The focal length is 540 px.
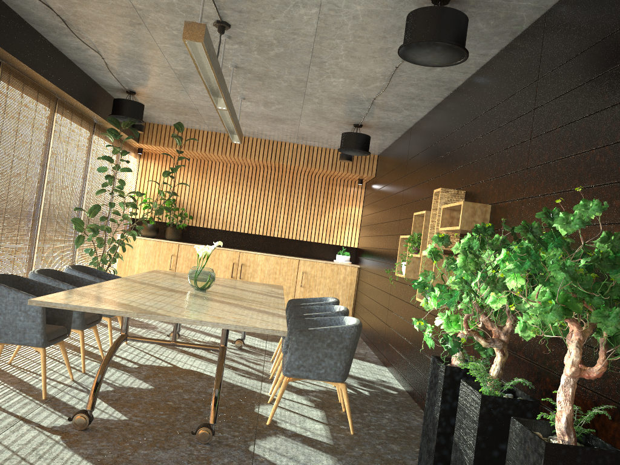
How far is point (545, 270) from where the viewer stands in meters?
2.40

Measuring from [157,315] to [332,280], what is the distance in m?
7.42

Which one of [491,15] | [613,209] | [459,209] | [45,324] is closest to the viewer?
[613,209]

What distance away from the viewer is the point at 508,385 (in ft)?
10.5

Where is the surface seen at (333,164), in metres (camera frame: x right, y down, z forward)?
(0.46, -1.34, 10.54)

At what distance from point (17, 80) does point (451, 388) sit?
222 inches

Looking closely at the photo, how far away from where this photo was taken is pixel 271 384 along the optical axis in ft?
19.2

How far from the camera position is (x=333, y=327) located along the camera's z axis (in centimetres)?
462

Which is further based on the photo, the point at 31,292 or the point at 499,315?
the point at 31,292

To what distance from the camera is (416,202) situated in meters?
7.02

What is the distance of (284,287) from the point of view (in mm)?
10977

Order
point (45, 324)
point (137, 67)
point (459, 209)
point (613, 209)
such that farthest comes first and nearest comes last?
point (137, 67), point (459, 209), point (45, 324), point (613, 209)

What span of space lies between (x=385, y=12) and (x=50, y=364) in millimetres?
4658

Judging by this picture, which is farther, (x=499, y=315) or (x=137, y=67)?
(x=137, y=67)

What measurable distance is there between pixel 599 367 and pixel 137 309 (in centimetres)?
300

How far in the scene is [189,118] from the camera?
9.46m

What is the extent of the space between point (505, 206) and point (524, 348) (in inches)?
45.8

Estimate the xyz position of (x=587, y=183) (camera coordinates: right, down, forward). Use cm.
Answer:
(160, -29, 310)

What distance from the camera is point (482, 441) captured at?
2.86m

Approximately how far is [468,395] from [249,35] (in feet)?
12.7

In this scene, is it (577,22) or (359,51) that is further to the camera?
(359,51)

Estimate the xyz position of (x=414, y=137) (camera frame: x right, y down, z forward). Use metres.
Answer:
(1.49, -1.35, 7.66)

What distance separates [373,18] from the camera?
446 centimetres
